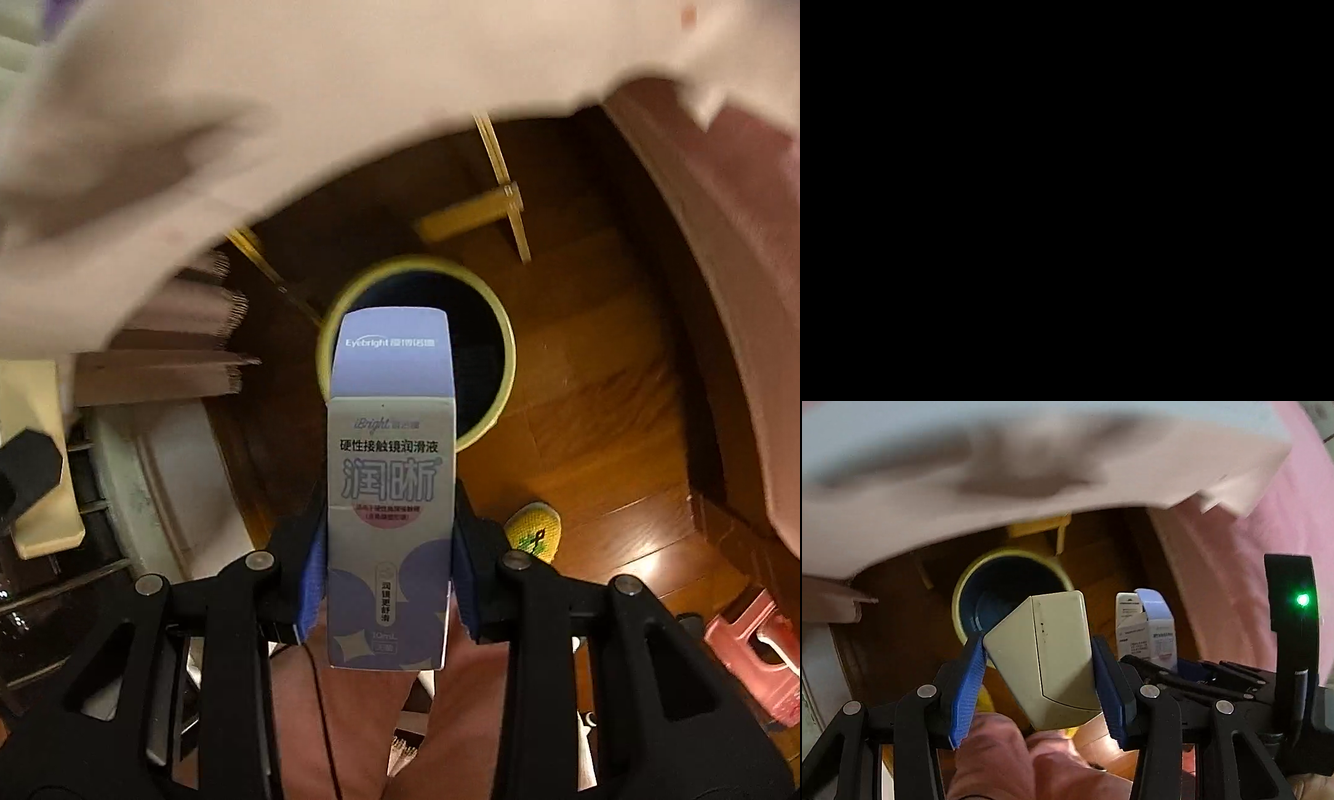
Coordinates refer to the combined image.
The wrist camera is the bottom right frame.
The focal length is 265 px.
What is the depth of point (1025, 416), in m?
0.100
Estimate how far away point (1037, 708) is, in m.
0.096
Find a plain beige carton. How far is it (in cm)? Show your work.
Location: (1047, 656)
Opposite edges: (997, 669), (1091, 656)
Size in pixels = √((1091 - 997)² + (669 - 656)²) = 95 px
True size ≈ 3.7 cm
Depth = focal length · true size / size in pixels = 265 · 3.7 / 95 = 10.3 cm
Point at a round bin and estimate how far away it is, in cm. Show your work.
Location: (965, 592)
Opposite edges: (952, 612), (1049, 559)
Size in pixels = √((1049 - 952)² + (612 - 559)²) = 111 px
True size ≈ 20.7 cm
Depth = focal length · true size / size in pixels = 265 · 20.7 / 111 = 49.4 cm
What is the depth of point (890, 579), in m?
0.648
